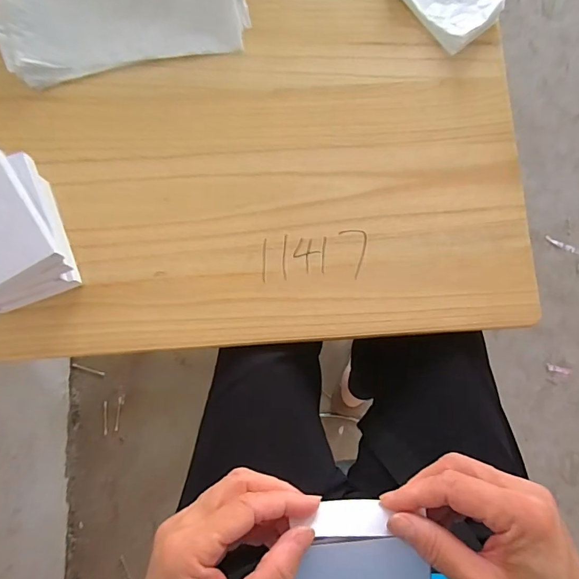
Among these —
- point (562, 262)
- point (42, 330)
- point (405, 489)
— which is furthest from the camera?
point (562, 262)

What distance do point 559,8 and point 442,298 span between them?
107.9 cm

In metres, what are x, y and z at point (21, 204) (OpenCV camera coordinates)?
(-0.239, -0.076, 0.405)

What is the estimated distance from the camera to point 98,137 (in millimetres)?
500

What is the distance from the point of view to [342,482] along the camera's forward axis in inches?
17.40

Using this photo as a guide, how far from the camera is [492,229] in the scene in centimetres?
47.2

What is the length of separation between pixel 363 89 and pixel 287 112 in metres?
0.096

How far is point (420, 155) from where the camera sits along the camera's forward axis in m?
0.490

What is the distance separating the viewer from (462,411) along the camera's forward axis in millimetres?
445

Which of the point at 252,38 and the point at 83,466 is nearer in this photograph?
the point at 252,38

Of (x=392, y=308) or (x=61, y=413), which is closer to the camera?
(x=392, y=308)

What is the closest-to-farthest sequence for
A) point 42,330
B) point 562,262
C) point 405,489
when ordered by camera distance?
point 405,489 → point 42,330 → point 562,262

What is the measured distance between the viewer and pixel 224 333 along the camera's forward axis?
469 millimetres

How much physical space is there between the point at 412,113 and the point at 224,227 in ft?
0.853

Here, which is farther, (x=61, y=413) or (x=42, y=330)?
(x=61, y=413)

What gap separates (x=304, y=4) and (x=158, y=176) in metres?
0.276

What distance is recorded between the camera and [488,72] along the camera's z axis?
50.8cm

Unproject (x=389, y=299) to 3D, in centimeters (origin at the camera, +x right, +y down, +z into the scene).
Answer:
(11.2, 1.2, 45.8)

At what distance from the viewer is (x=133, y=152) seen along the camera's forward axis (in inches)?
19.61

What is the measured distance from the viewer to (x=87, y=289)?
0.466 m

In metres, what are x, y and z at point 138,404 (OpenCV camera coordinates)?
(-0.311, 0.242, 0.899)

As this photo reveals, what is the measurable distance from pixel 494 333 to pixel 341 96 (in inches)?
25.20

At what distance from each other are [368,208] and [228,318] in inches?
7.85
